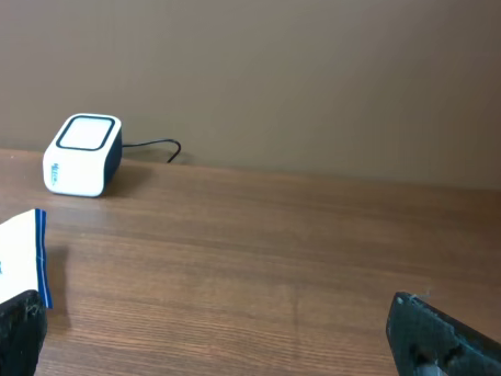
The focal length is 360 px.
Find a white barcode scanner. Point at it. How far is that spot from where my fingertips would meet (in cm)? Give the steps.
Where the fingertips would meet: pixel (216, 308), depth ≈ 9.5 cm
White barcode scanner: pixel (84, 150), depth ≈ 50.3 cm
Forward = object depth - fingertip depth = 50.3 - 9.5 = 40.8 cm
Right of the fingertips ≈ -18.7 cm
Down from the fingertips ≈ -7.3 cm
Straight-line distance = sqrt(forward^2 + right^2 + down^2) = sqrt(40.8^2 + (-18.7)^2 + (-7.3)^2) = 45.5 cm
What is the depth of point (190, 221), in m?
0.469
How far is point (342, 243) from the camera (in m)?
0.443
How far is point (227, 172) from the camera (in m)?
0.610
